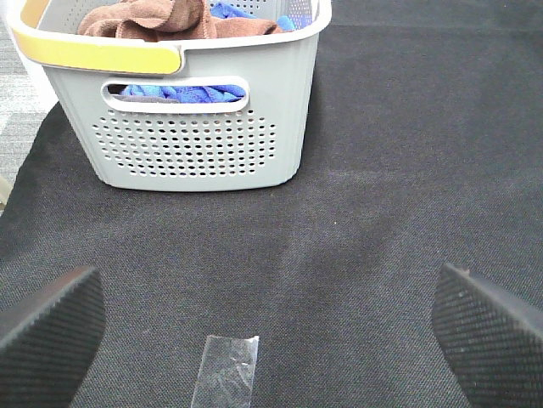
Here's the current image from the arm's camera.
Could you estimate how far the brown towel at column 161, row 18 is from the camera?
Around 424 millimeters

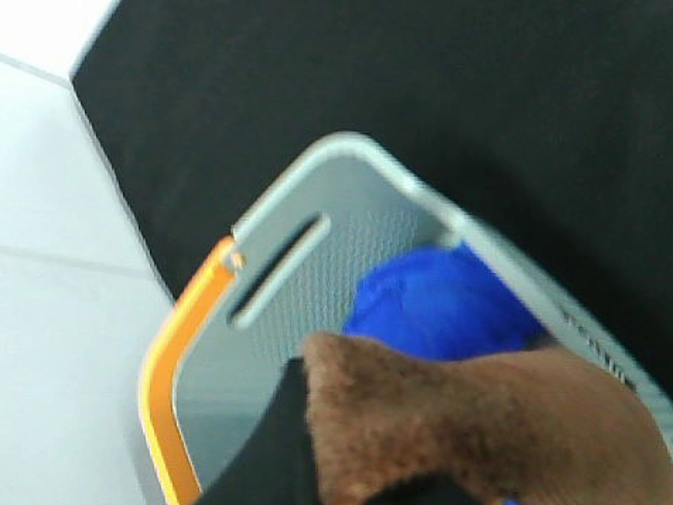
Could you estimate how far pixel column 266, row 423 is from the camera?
Around 94 millimeters

